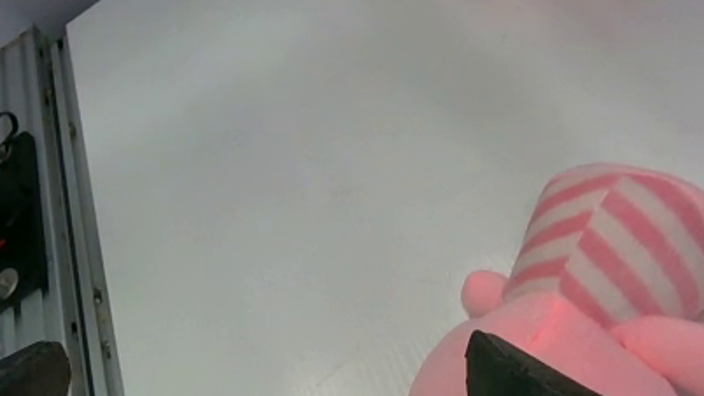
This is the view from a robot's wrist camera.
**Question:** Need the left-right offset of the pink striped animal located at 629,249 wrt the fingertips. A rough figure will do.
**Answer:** 15 cm to the right

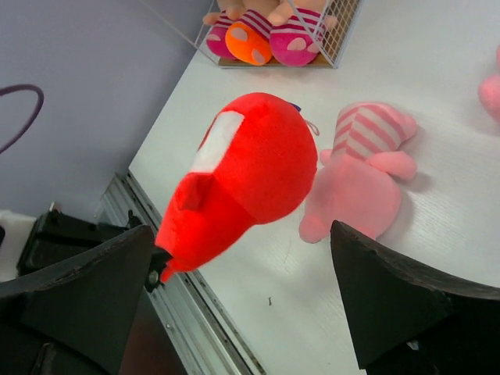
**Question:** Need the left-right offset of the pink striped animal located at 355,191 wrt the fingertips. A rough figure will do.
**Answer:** 13 cm to the right

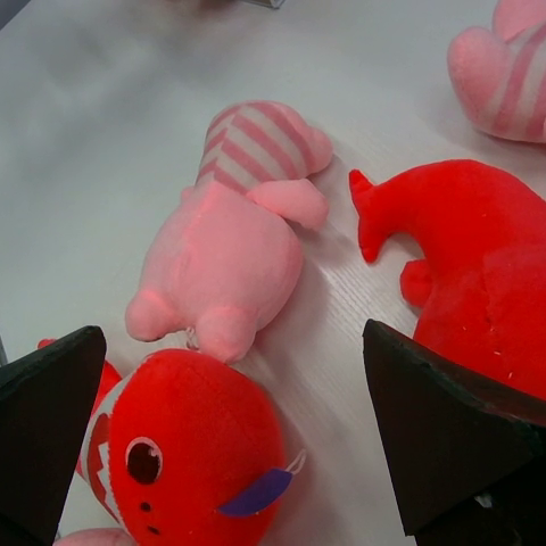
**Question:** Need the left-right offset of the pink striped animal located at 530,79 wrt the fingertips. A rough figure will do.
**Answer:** 17 cm to the right

